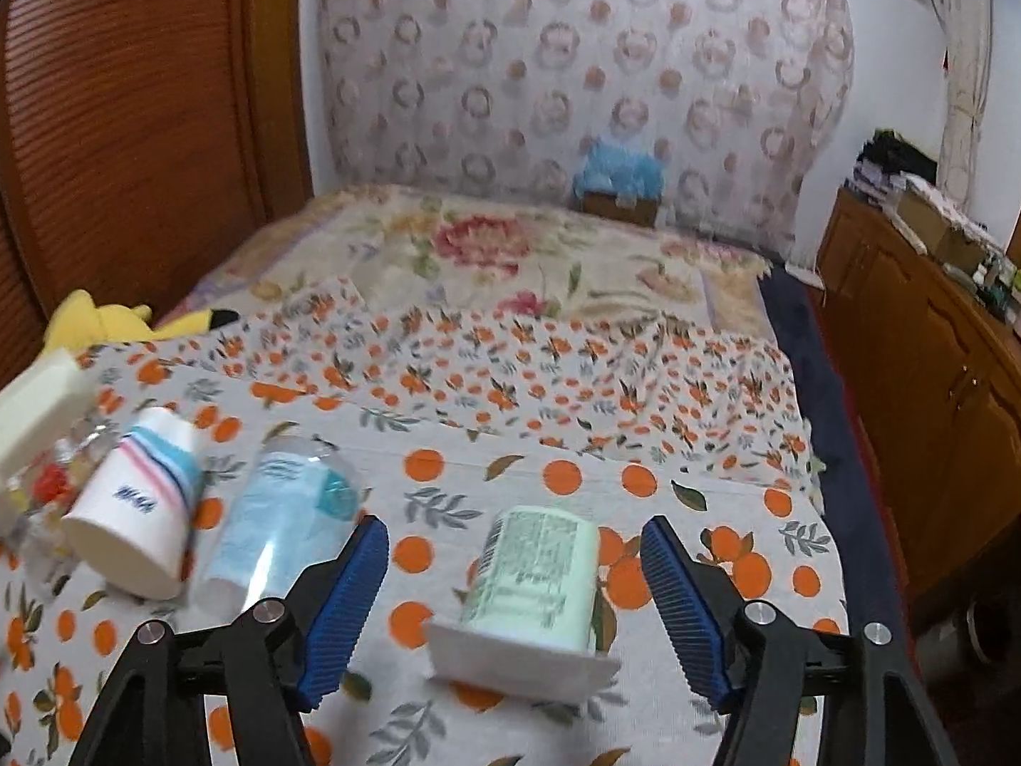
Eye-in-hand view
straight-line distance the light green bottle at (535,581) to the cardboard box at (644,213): 170.6 centimeters
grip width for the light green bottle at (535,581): 4.3 centimeters
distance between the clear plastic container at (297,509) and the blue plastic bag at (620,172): 182.4 centimeters
